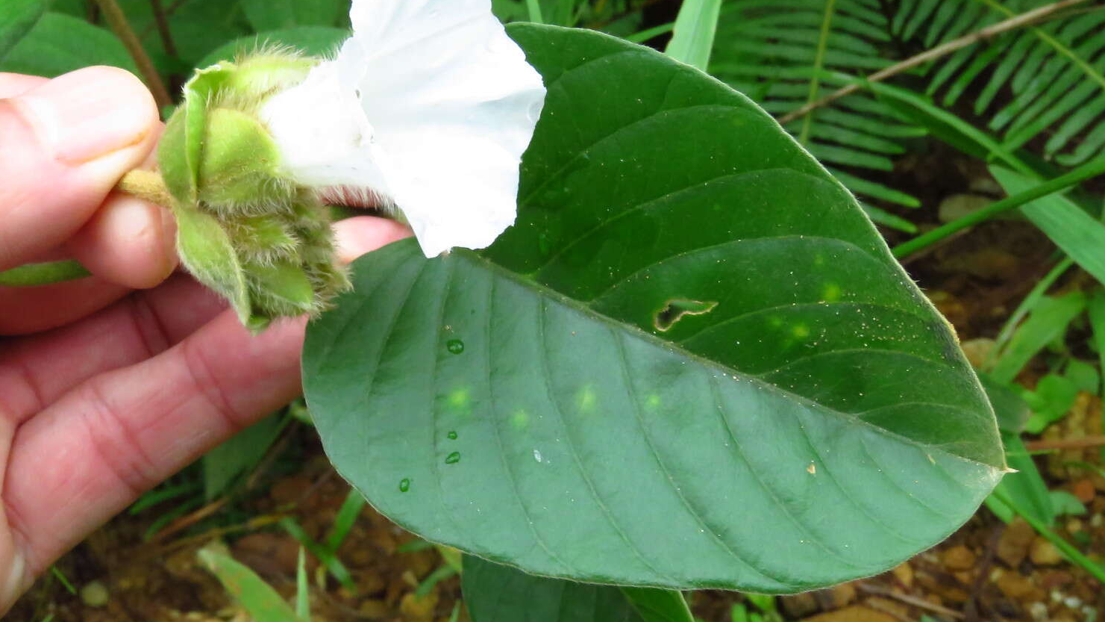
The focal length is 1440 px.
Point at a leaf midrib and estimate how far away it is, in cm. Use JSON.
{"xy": [710, 362], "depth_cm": 24.4}
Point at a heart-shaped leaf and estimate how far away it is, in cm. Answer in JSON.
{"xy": [659, 356], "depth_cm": 24.7}
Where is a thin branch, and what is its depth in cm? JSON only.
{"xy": [960, 45], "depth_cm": 40.5}
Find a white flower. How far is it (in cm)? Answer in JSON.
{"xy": [416, 101], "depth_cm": 24.9}
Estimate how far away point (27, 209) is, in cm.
28.9
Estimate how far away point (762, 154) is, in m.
0.239
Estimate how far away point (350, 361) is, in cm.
25.9
